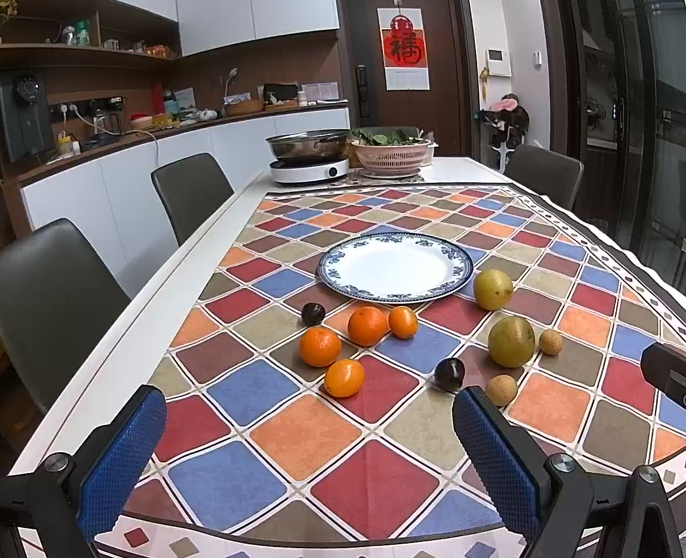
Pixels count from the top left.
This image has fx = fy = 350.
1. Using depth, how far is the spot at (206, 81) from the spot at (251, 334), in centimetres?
239.2 cm
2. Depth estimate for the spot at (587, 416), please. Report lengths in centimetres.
23.9 cm, roughly.
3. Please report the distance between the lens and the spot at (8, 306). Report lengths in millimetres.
504 mm from the camera.
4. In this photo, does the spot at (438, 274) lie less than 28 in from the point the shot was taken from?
yes
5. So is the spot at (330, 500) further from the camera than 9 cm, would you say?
yes
